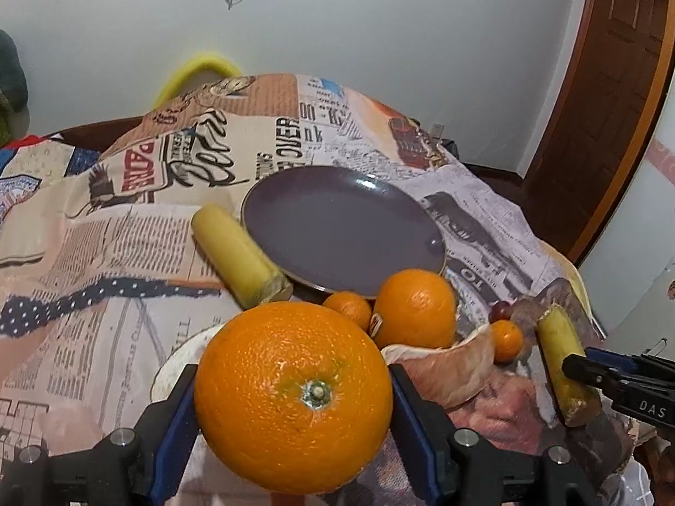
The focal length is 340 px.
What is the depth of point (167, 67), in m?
1.171
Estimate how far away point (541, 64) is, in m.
1.380
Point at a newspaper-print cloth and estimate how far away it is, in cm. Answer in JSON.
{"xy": [101, 278], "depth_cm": 22.7}
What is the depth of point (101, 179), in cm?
33.4
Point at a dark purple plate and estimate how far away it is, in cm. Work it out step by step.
Location: (336, 228)
Edges: (244, 198), (443, 266)
Span in pixels = √((443 − 244)² + (266 − 198)²) = 210 px
Actual span ≈ 19.5 cm
Distance from the camera = focal length × actual span / span in pixels = 340 × 19.5 / 210 = 31.6 cm
